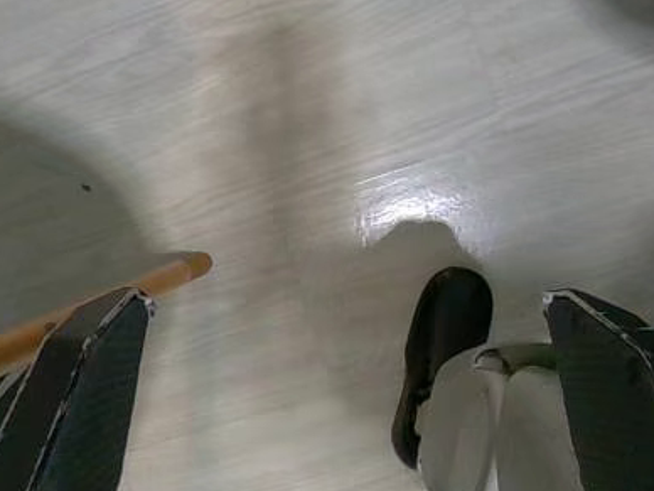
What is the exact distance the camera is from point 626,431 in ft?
0.289

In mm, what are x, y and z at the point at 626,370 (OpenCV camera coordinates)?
(38, 16, 89)

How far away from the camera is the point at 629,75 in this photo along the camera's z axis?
2.072 feet

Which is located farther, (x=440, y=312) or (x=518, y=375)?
(x=440, y=312)

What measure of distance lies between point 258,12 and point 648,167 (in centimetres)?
39.1

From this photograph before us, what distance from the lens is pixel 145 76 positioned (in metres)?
0.659

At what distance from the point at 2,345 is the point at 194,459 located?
318 millimetres

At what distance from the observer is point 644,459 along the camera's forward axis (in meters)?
0.083

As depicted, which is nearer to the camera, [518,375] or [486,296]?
[518,375]

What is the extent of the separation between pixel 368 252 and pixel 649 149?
0.903 feet

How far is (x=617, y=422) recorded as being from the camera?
0.091 m

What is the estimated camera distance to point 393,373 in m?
0.678

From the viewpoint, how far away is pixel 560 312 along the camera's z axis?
11.4cm

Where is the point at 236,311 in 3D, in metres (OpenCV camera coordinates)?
(-0.089, 0.065, 0.681)

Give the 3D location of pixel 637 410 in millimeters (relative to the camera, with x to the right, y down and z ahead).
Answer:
(38, 20, 86)

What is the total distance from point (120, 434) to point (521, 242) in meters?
0.594

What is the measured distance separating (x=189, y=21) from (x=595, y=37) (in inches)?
14.97

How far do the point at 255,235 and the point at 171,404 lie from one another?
193 millimetres

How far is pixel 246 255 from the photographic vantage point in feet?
2.205

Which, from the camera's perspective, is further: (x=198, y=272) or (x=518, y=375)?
(x=198, y=272)

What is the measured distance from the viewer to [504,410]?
0.279 metres
